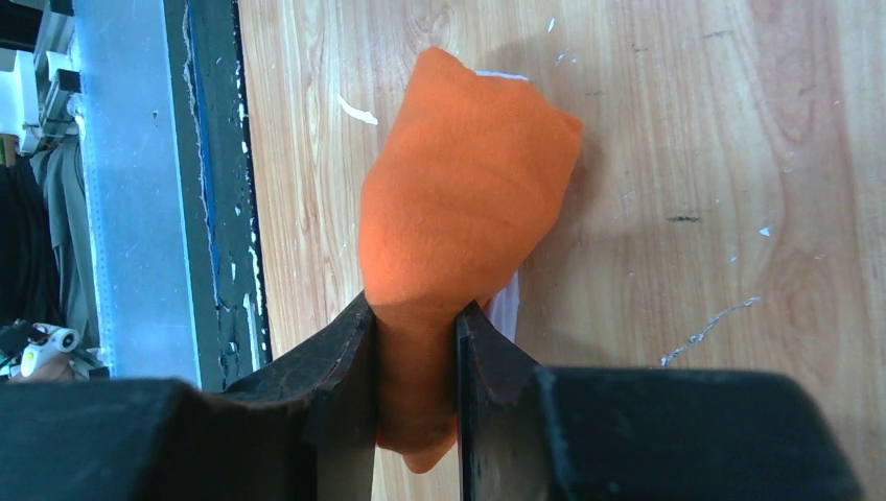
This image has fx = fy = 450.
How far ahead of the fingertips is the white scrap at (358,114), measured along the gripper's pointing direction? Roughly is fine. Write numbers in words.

Ninety-five millimetres.

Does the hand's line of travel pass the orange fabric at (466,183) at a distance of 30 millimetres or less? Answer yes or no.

No.

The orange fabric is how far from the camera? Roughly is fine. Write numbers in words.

One hundred eleven millimetres.

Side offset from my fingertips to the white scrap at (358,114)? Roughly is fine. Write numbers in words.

Left thirty-one millimetres.

